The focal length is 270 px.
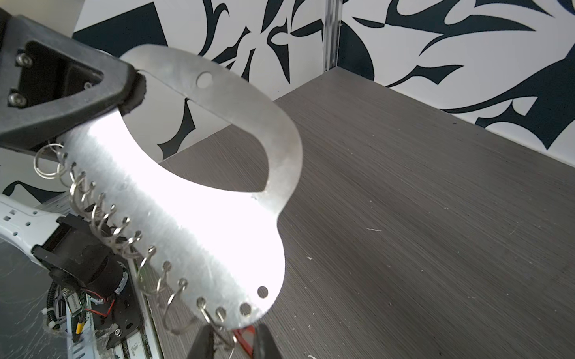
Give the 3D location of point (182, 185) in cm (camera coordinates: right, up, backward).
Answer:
(-4.6, -0.3, -11.0)

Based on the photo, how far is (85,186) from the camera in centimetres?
11.3

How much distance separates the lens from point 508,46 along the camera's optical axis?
574 millimetres

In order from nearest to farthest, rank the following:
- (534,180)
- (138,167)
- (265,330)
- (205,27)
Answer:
(265,330)
(138,167)
(534,180)
(205,27)

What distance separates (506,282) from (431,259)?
0.274 feet

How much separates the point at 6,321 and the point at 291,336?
48.3cm

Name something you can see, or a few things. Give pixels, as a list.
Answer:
- keyring (142, 270)
- red tag (244, 337)

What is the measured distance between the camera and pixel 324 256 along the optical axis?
44.5 centimetres

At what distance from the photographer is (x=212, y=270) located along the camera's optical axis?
99 millimetres

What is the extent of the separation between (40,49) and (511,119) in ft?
2.447

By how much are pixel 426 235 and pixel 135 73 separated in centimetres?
46.8

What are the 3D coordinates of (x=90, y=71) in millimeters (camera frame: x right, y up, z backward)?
(-105, 54, -125)

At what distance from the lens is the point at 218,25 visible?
2.041 ft

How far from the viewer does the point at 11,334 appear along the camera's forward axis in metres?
0.352

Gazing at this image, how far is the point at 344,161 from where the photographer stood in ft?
1.923

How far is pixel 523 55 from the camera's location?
56.6cm

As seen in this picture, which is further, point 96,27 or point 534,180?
point 534,180

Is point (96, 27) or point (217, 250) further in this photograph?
point (96, 27)
